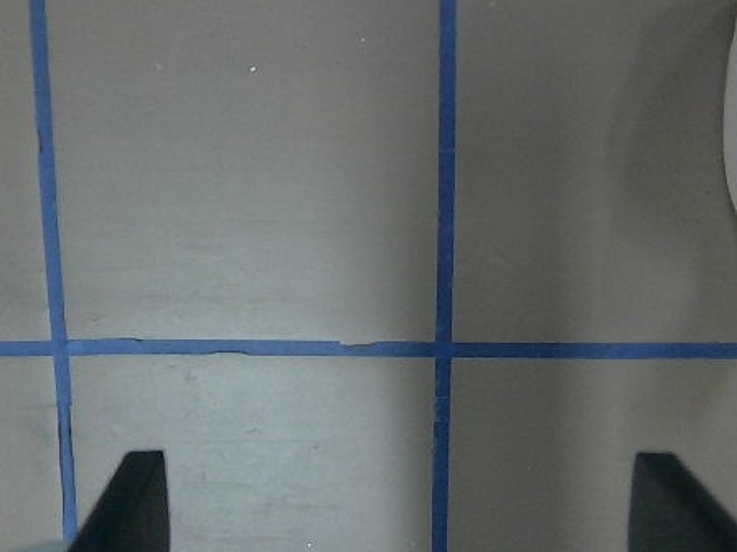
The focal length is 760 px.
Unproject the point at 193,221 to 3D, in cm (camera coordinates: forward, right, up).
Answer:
(45.2, -10.5, 3.3)

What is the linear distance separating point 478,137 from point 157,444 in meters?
0.270

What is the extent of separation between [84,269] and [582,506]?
0.337 metres

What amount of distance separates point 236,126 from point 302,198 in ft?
0.188

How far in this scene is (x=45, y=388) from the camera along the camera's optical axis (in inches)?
18.36

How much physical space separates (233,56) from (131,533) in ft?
1.212

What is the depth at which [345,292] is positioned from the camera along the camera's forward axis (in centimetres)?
45.8

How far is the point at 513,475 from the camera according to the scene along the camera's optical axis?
47.2 cm

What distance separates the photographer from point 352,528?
0.476 m

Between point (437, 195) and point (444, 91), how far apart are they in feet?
0.197

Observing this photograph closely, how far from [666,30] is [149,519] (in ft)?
1.372

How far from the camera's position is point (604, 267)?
45.7 cm

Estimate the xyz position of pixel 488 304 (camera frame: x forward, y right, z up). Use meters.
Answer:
(0.459, 0.072, -0.017)

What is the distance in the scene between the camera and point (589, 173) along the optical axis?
0.450m

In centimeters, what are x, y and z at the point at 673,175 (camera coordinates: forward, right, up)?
(45.0, 17.7, 5.8)

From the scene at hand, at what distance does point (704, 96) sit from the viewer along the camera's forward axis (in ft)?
1.459

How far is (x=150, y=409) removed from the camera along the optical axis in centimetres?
46.8

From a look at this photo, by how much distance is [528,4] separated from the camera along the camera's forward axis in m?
0.438
